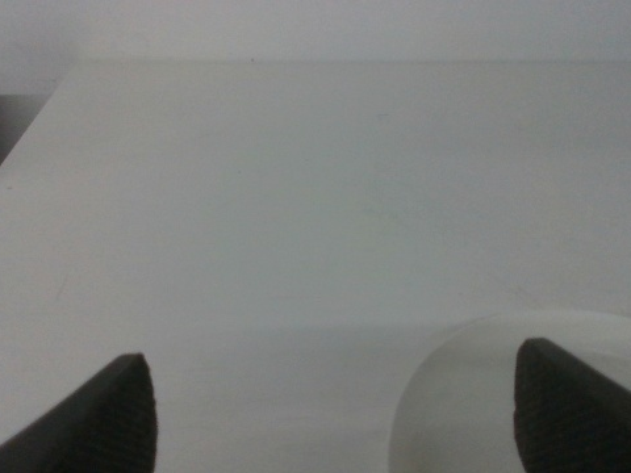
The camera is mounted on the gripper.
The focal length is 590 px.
checking depth order, point (19,315) or point (270,121) nearer the camera?
A) point (270,121) B) point (19,315)
B) point (19,315)
What's the extra depth of point (69,78) beyond the white bowl at (459,394)?
A) 15.2 centimetres B) 31.1 centimetres C) 3.6 centimetres D) 7.4 centimetres
B) 31.1 centimetres
Give me the depth of point (385,273).
A) 51.4 centimetres B) 75.0 centimetres C) 35.2 centimetres
C) 35.2 centimetres
Checking: how far is point (69,78) from the white bowl at (459,394)?
A) 49.6 centimetres B) 33.1 centimetres
A) 49.6 centimetres
Say the depth of point (78,122).
A) 13.3 centimetres B) 25.9 centimetres C) 6.8 centimetres D) 50.4 centimetres
D) 50.4 centimetres
